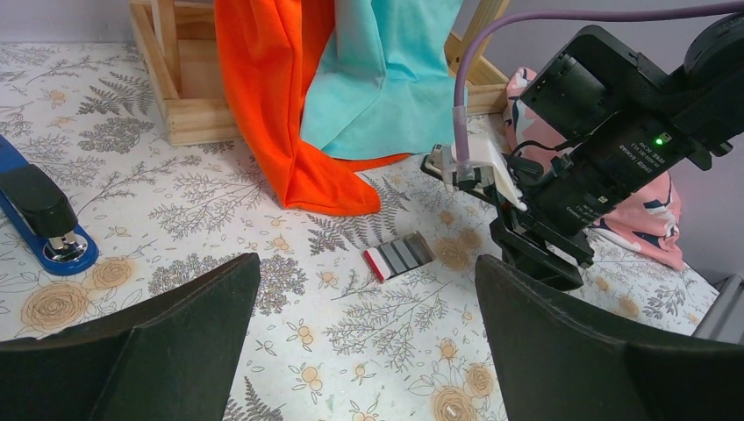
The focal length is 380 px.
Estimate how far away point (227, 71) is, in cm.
35.3
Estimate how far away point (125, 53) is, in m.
0.491
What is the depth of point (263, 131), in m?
0.374
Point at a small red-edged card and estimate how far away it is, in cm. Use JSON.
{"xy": [399, 257], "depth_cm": 40.4}
